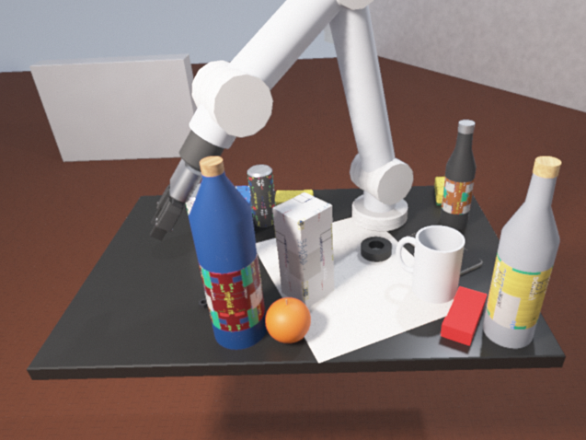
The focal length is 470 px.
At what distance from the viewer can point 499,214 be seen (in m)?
2.220

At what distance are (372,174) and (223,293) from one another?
427 mm

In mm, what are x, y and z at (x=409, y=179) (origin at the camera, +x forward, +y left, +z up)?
(983, -247, 85)

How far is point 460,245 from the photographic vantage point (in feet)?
2.610

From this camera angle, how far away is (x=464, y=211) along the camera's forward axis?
0.978 m

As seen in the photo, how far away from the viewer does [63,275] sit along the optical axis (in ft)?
6.750

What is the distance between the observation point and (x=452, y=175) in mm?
944

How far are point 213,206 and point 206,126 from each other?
15.4 centimetres

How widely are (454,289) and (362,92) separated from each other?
0.389 m

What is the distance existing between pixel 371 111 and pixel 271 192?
0.282 m

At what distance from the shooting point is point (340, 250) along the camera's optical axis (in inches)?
38.04

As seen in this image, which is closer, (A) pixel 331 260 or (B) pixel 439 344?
(B) pixel 439 344

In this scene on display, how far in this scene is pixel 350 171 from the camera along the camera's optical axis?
40.39 inches

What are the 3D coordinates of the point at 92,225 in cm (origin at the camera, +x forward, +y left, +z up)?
(239.6, 99.9, -3.0)

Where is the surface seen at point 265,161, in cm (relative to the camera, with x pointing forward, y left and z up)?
(291.6, 16.9, 36.1)

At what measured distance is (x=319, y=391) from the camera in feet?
4.749

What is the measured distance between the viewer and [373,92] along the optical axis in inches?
33.74

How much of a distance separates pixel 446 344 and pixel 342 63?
1.675 ft

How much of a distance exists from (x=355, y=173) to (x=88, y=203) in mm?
2013
